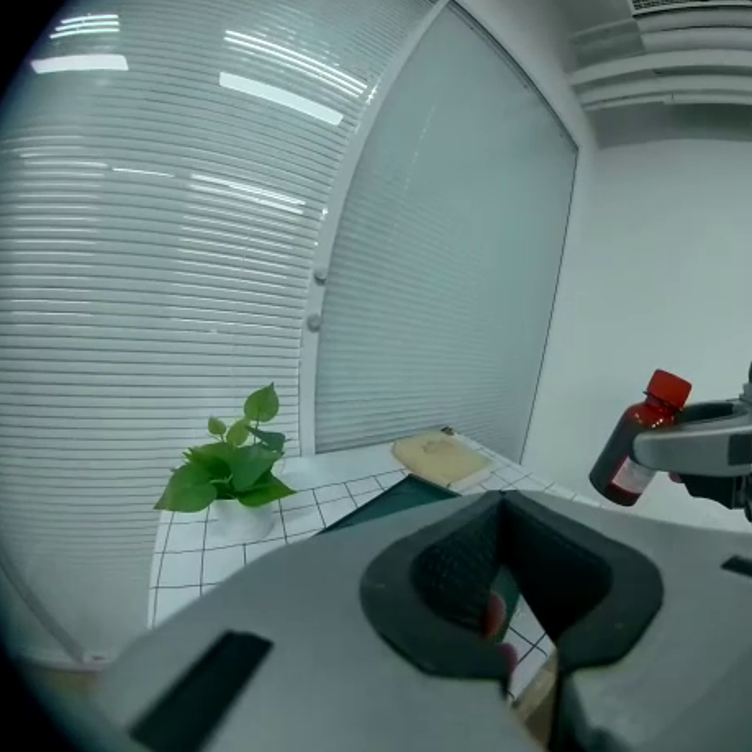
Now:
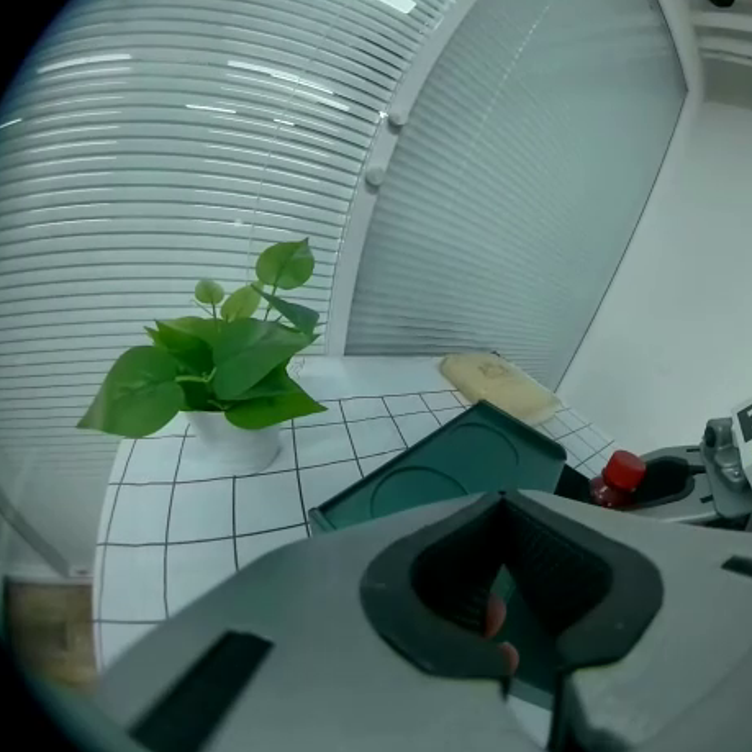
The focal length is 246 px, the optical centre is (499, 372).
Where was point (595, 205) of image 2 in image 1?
[508, 283]
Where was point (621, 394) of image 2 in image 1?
[581, 435]
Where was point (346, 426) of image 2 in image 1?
[318, 507]
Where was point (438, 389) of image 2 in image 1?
[390, 469]
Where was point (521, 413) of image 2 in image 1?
[452, 478]
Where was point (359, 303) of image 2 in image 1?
[321, 412]
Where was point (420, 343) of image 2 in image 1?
[377, 433]
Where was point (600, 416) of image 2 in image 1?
[569, 461]
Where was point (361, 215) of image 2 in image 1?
[309, 349]
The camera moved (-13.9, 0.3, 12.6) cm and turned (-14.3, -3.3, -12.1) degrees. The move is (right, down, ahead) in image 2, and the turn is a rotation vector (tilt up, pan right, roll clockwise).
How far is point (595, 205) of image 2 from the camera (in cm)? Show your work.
Match in image 1: (508, 283)
Lens distortion: too large to triangulate
Depth by eye ≈ 72.8 cm
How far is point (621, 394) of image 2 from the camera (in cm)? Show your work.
Match in image 1: (581, 435)
Lens distortion: too large to triangulate
Depth by eye ≈ 111.6 cm
